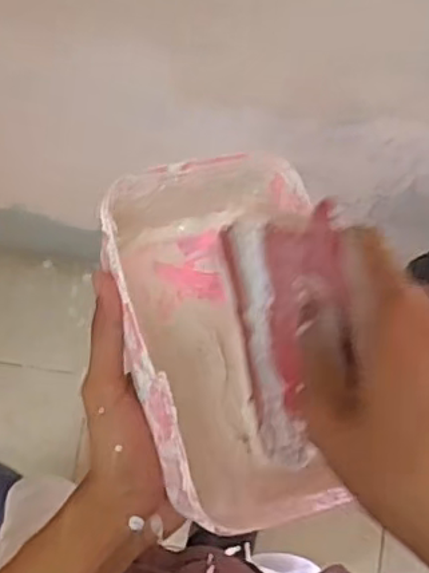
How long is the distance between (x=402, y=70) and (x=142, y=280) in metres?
0.379

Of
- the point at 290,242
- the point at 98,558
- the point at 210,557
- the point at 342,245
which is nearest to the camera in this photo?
the point at 342,245

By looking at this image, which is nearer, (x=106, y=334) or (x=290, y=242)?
(x=290, y=242)

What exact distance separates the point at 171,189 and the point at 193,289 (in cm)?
7.5

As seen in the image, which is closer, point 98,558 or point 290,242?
point 290,242

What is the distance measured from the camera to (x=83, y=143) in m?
0.989

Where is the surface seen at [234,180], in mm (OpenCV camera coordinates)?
(11, -58, 421)

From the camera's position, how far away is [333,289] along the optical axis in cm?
31.1

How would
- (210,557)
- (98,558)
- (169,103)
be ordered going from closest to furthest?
(98,558) < (210,557) < (169,103)

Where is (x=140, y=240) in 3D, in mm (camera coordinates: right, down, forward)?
(-44, -27, 449)

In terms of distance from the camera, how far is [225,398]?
1.420 ft

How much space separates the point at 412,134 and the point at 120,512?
0.567 m

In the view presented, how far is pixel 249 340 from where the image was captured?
39.5 centimetres

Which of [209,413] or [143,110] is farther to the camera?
[143,110]

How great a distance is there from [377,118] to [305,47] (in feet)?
0.337

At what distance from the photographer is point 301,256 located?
34.1 centimetres

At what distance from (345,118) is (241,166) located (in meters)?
0.417

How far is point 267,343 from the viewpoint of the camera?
381mm

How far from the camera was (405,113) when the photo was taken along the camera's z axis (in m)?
0.767

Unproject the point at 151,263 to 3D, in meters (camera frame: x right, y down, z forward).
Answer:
(-0.038, -0.014, 0.451)

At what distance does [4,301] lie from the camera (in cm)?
155.6

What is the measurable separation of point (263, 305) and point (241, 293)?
0.022 m

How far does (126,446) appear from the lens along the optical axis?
1.315 ft
